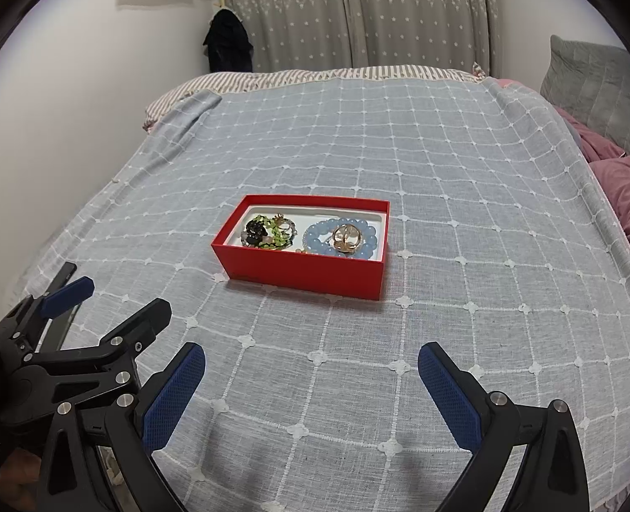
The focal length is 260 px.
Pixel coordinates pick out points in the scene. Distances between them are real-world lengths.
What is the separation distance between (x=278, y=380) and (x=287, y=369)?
1.3cm

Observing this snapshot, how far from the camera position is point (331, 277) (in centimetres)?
24.2

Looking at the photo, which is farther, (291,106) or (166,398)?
(291,106)

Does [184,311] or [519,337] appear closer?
[519,337]

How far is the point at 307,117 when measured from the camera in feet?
2.328

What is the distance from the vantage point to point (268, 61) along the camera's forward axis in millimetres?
1976

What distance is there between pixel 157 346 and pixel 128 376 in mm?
172

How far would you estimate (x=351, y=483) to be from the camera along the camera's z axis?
12.6 cm

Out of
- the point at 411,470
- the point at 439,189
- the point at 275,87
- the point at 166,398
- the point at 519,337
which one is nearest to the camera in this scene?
the point at 166,398

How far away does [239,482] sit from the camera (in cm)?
13.0

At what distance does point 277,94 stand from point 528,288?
94.0cm

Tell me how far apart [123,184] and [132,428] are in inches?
31.38

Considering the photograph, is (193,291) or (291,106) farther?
(291,106)

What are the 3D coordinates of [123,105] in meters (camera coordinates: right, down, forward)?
(-1.378, -1.121, 1.225)

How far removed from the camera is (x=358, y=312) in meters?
0.240

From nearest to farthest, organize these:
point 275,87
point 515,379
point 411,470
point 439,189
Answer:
1. point 411,470
2. point 515,379
3. point 439,189
4. point 275,87

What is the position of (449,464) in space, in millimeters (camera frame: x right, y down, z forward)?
(100, 151, 121)

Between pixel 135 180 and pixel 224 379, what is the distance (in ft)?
2.292

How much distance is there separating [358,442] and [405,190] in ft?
1.170

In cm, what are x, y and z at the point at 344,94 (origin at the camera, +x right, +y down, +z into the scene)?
(9.5, -52.9, 71.2)

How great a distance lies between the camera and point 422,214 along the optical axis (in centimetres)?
33.7

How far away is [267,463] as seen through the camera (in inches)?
5.63

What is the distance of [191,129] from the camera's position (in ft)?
2.510
